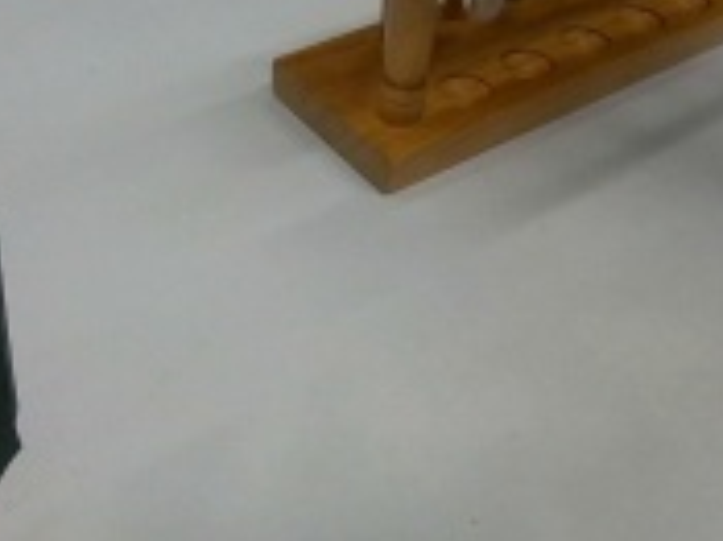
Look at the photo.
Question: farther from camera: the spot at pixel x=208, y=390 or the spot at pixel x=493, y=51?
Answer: spot at pixel x=493, y=51

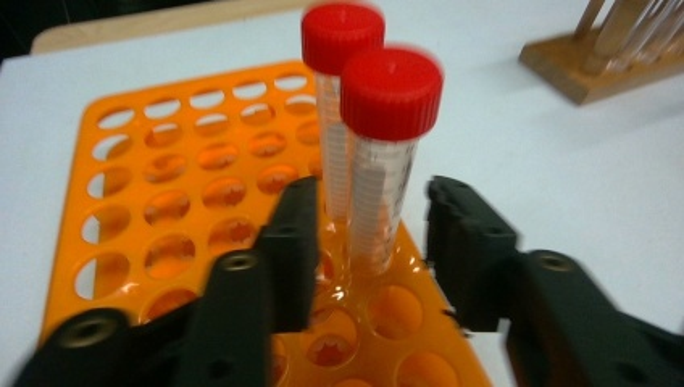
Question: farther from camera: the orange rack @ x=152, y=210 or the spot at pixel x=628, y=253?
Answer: spot at pixel x=628, y=253

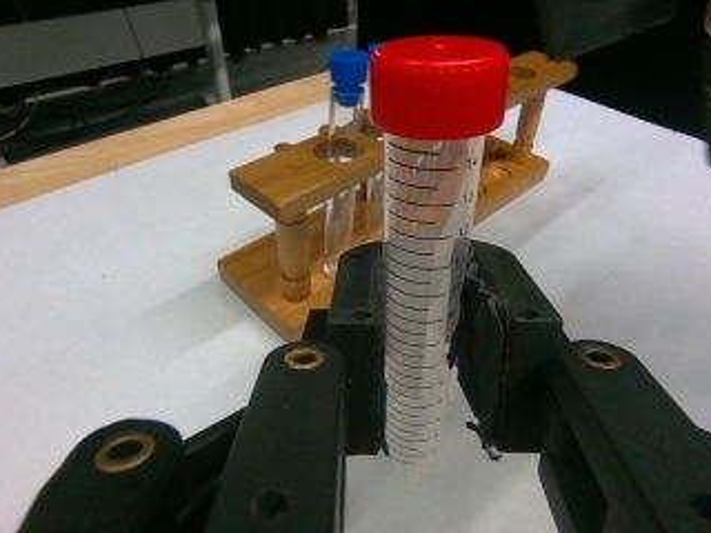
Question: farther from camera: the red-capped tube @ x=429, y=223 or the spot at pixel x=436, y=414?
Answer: spot at pixel x=436, y=414

